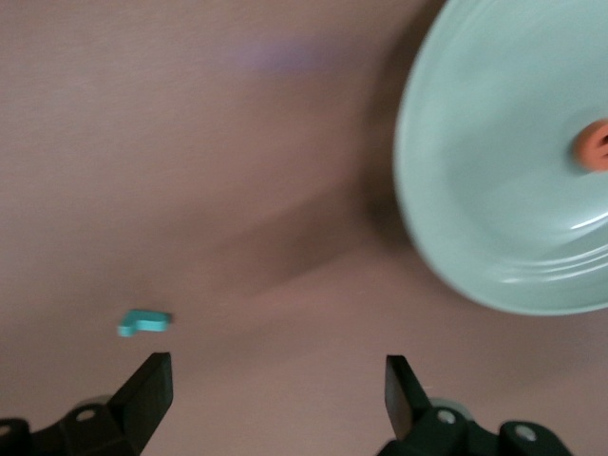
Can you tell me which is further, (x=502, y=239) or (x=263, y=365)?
(x=263, y=365)

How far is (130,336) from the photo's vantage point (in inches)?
9.50

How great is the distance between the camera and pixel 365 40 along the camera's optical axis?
0.559 feet

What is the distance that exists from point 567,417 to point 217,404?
0.879ft

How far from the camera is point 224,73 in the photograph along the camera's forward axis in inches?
6.92

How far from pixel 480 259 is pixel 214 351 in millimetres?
179

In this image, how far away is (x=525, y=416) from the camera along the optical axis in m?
0.281

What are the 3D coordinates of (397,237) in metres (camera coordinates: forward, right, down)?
(0.213, 0.053, 0.005)

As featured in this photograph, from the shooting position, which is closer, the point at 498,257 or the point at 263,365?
the point at 498,257

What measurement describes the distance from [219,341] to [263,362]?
0.111ft

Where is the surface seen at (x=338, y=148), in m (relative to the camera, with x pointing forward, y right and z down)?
(0.191, 0.017, -0.042)

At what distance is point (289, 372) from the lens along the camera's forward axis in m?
0.257

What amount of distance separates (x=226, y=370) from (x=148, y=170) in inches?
5.75

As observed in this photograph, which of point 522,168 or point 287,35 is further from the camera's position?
point 522,168

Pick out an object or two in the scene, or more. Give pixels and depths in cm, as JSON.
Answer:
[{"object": "green plate", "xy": [494, 190], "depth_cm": 19.7}]

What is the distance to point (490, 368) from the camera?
25.8cm

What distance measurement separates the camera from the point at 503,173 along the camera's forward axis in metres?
0.193

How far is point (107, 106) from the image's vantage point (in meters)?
0.181
